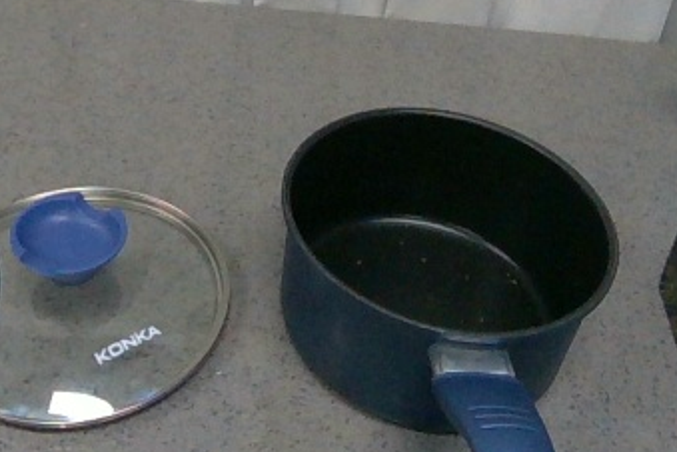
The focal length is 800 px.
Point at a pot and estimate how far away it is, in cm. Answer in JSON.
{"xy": [448, 257], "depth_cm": 48.0}
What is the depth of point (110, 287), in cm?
45.3
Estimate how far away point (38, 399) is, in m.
0.39
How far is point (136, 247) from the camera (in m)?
0.48
